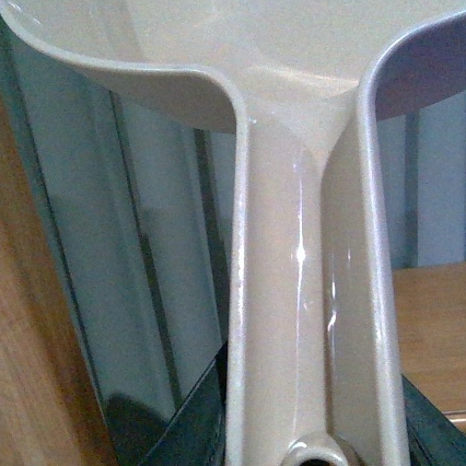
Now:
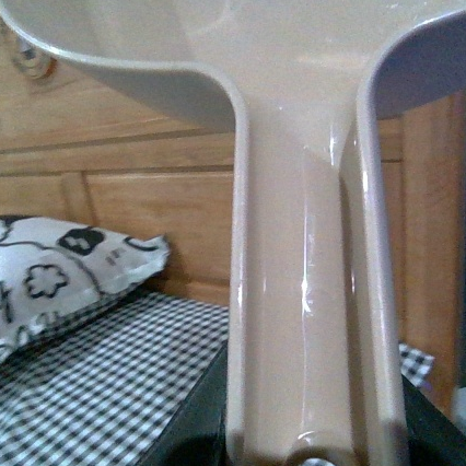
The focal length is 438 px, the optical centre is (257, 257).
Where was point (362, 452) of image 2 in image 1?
on the gripper
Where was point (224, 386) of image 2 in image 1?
on the gripper
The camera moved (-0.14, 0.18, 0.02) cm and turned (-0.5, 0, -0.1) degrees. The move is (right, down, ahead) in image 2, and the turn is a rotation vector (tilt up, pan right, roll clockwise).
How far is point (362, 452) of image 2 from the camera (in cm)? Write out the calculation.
Match in image 1: it moves with the camera, so can't triangulate
Depth ≈ 7.3 cm
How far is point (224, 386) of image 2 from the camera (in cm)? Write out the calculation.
Match in image 1: it moves with the camera, so can't triangulate
Depth ≈ 8.0 cm
